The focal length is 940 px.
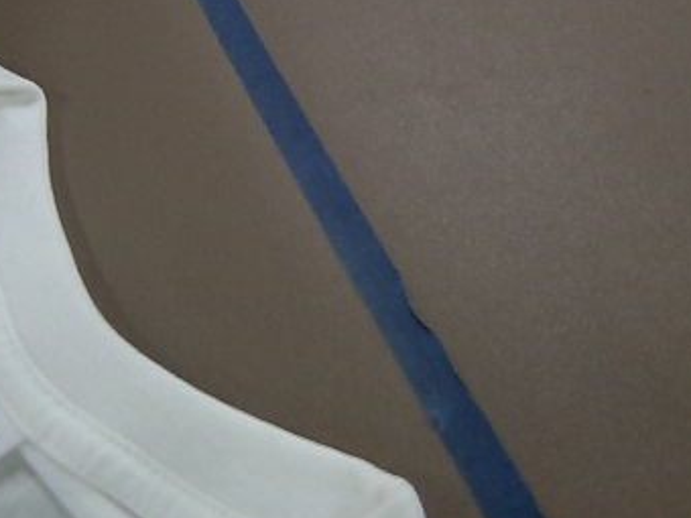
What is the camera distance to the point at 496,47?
232mm

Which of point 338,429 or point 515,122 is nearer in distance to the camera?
point 338,429

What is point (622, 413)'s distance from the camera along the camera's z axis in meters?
0.181

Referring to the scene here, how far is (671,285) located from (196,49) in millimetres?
134

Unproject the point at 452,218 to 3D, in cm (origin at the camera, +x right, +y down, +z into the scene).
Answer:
(2.4, -0.9, 21.0)

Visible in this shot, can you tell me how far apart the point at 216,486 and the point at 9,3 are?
0.161m

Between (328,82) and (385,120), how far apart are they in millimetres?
20

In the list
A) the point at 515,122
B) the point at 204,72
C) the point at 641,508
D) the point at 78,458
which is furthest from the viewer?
the point at 204,72

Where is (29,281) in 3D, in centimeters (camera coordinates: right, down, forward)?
(-7.3, 0.5, 21.9)

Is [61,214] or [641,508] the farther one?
[61,214]

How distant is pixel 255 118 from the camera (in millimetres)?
233

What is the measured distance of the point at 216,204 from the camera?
0.222 m

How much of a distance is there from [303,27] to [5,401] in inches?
4.65

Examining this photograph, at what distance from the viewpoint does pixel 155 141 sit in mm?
234

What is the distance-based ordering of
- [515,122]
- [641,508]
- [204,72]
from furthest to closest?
[204,72] → [515,122] → [641,508]

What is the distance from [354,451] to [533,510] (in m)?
0.035

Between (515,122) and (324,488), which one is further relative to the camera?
(515,122)

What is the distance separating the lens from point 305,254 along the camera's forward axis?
0.211m

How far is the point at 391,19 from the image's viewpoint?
24.2 centimetres

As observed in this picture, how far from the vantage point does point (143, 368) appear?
20.2 cm

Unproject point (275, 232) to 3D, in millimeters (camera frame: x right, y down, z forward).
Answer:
(-16, -6, 215)

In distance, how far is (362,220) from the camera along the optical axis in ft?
0.701

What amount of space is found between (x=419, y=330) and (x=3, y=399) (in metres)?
0.090
